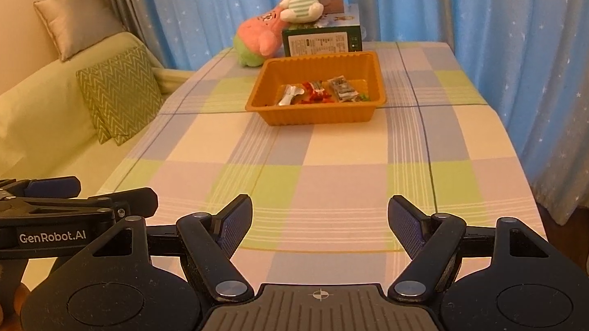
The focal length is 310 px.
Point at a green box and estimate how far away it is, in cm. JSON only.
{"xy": [335, 32], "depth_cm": 74.1}
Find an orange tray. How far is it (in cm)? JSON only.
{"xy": [360, 67], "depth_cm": 71.5}
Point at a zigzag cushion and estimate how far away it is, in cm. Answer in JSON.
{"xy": [120, 89], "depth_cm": 120.7}
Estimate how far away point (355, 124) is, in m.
0.604
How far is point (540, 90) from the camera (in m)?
0.923
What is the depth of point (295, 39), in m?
0.762
